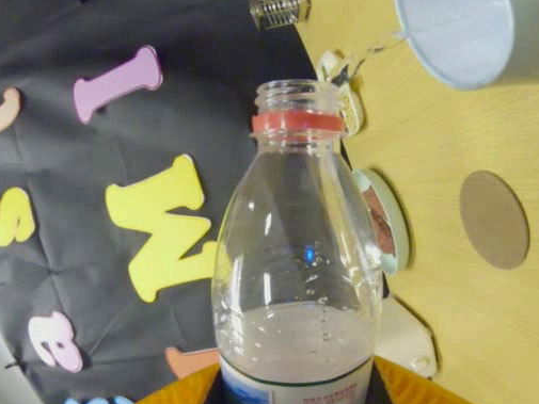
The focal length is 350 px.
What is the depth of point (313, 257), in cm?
10.2
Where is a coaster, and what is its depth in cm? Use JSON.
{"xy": [494, 220], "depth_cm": 26.8}
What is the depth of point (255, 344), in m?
0.10
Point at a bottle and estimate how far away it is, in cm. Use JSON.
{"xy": [297, 296], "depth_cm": 10.1}
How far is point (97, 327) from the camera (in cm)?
89.0
